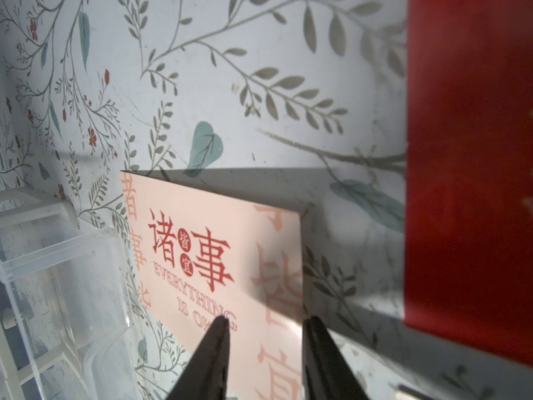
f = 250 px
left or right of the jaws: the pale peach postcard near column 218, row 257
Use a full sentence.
To line up with the pale peach postcard near column 218, row 257, the gripper must shift left.
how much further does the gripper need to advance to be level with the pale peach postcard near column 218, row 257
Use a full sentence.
The approach depth from the fingertips to the pale peach postcard near column 218, row 257 is about 33 mm.
